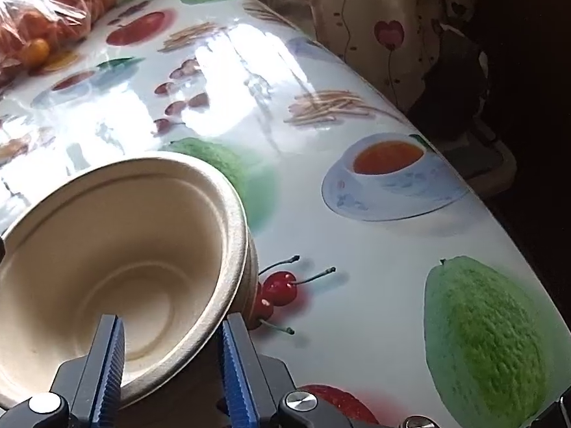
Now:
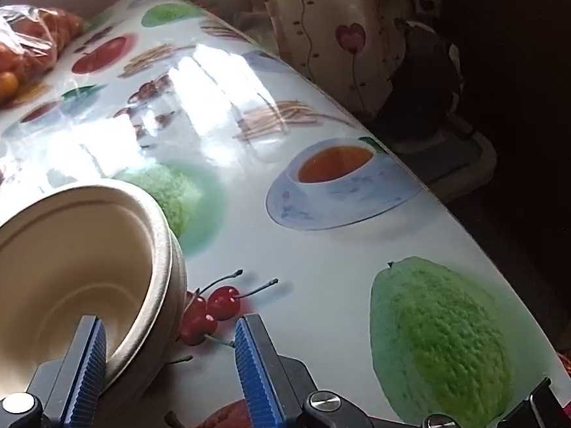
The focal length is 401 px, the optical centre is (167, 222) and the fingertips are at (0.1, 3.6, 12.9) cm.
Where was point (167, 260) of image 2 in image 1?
[242, 240]
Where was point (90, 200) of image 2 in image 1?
[148, 173]
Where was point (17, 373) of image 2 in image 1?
[58, 352]
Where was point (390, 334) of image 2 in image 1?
[442, 329]
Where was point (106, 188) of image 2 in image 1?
[169, 161]
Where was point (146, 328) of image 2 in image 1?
[222, 308]
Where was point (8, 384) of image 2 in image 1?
[49, 362]
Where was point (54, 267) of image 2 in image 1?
[98, 243]
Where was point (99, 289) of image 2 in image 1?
[149, 267]
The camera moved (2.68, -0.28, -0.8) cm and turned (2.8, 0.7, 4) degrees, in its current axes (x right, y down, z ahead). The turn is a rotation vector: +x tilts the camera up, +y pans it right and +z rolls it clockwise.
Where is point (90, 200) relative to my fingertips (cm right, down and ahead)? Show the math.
In image 1: (148, 173)
Lens distortion: small
With the camera's turn undone = (148, 173) rotated by (-2.8, -0.7, -4) degrees = (141, 194)
Shift in x = 141 - 90 = 51 px
Pixels from centre = 141 - 167 = -26 px
Depth = (focal length * move right - pixels from centre * move ahead) / shift = (401 * 2.68 - (-26) * (-0.8)) / 51 = (1074.68 - 20.8) / 51 = 1053.88 / 51 = 20.7 cm
Right of the camera = (x - centre x) * depth / focal length = (90 - 167) * 20.7 / 401 = -4.0 cm
Down from the camera = (y - centre y) * depth / focal length = (200 - 222) * 20.7 / 401 = -1.1 cm
From the fingertips = (right, down, depth) - fingertips = (-4.0, -1.1, 20.7) - (0.1, 3.6, 12.9) = (-4.1, -4.7, 7.8) cm
Would closing now pinch that exact spot? no
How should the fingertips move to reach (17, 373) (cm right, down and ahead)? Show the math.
In image 1: (58, 352)
Lens distortion: too large to triangulate
Depth by eye ~ 17.8 cm
Right of the camera ~ -7.4 cm
Down from the camera ~ 7.4 cm
From the fingertips = (right, down, depth) - fingertips = (-7.4, 7.4, 17.8) - (0.1, 3.6, 12.9) = (-7.5, 3.8, 4.9) cm
Would closing now pinch that exact spot? no
